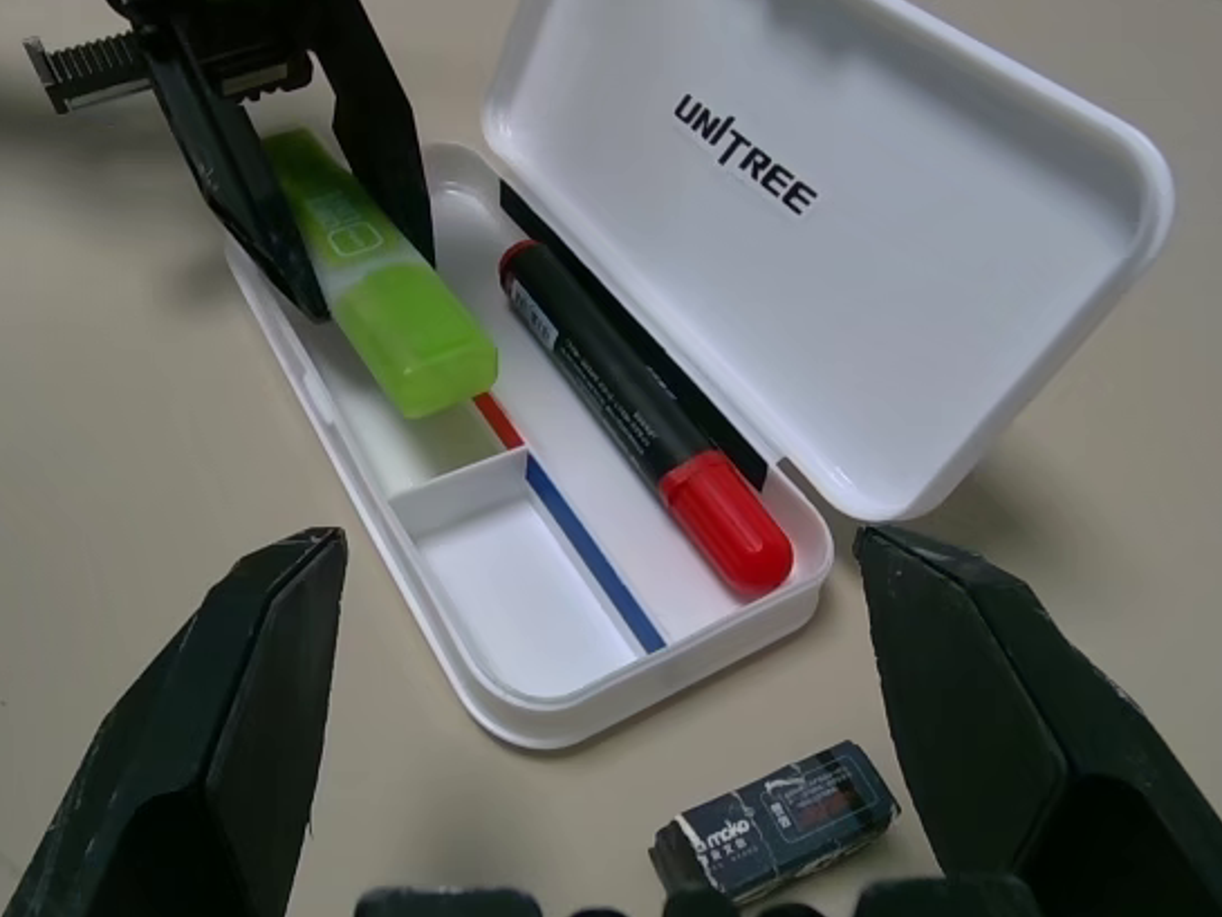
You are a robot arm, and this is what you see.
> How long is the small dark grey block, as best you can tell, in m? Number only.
0.043
